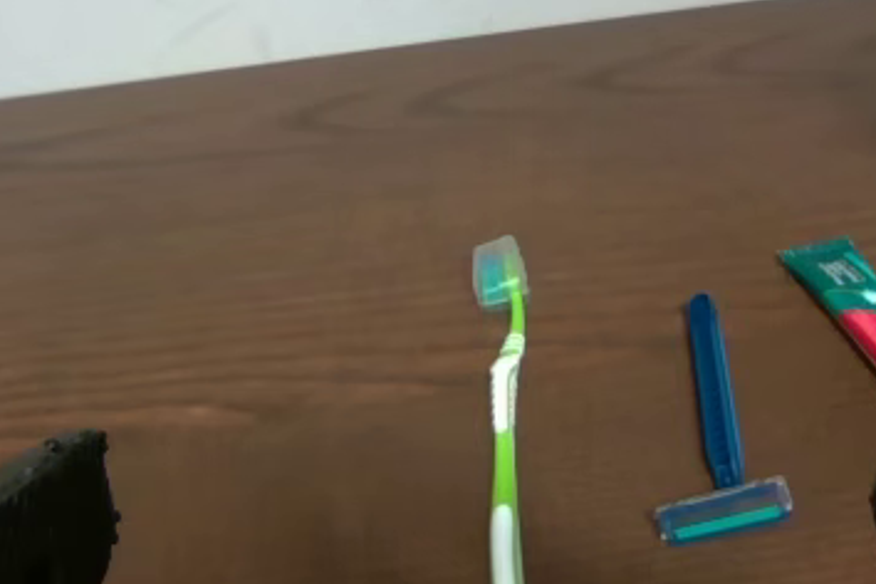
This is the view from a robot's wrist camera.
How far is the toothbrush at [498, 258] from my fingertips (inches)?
10.9
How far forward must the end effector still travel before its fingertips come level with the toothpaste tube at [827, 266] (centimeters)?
22.9
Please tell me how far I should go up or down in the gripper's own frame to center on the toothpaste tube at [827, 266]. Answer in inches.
down: 4.5
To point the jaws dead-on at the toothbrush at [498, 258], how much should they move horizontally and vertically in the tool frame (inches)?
right: 0.4 and down: 4.9
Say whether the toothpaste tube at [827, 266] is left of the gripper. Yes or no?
No.
